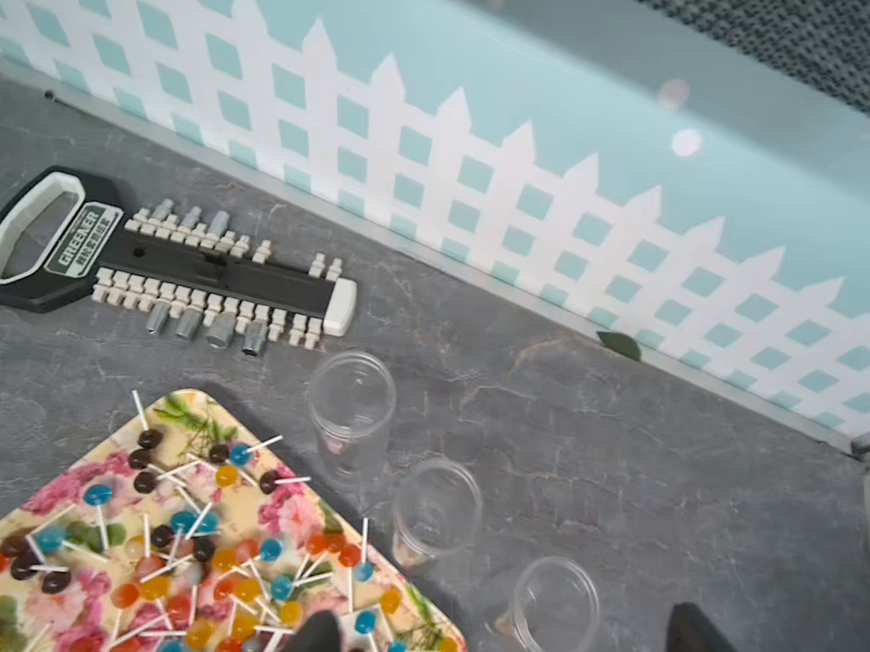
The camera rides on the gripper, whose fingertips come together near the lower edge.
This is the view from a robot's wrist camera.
Determine the axial distance between the fingertips and the flowered tray near (34, 623). Measure in inches. Leave out the unit.
Answer: 5.4
Left/right offset of the flowered tray near (34, 623) with respect to the end effector, in inches? Leave out the unit. Positive means right.
Answer: -11.5
